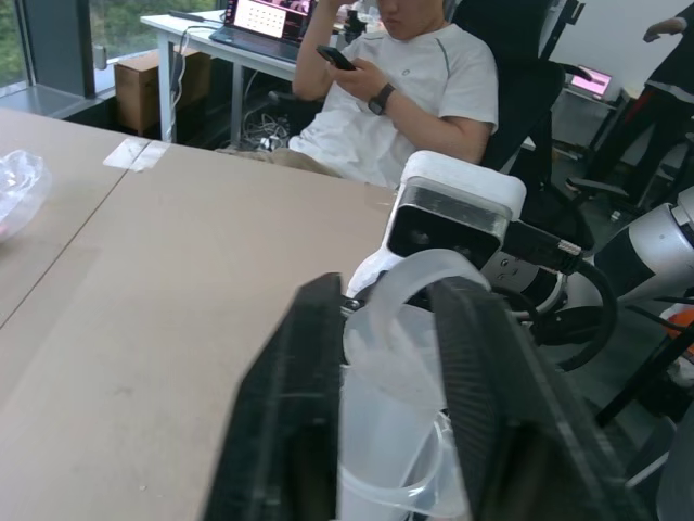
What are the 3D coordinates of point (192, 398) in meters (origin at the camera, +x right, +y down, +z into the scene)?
(-0.111, 0.099, 0.303)

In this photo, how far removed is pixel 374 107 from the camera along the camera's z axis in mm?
958

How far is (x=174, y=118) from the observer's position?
4.642ft

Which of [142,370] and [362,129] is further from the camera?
[362,129]

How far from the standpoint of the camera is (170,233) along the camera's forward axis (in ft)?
1.451

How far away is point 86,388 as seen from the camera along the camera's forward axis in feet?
0.946

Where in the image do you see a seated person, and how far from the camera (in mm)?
(402, 87), 973 mm

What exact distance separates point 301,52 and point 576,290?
92.5cm

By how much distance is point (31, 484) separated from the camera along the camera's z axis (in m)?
0.235

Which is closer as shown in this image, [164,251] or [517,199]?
[517,199]

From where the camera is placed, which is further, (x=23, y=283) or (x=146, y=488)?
(x=23, y=283)

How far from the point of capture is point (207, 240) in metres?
0.449

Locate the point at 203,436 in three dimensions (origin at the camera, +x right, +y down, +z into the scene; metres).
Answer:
(-0.096, 0.118, 0.283)

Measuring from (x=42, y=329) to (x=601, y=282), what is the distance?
368 millimetres

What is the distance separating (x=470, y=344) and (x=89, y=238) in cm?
43.1

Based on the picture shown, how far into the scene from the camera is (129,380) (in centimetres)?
30.2

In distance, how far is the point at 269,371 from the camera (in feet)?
0.219

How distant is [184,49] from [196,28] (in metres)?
0.072
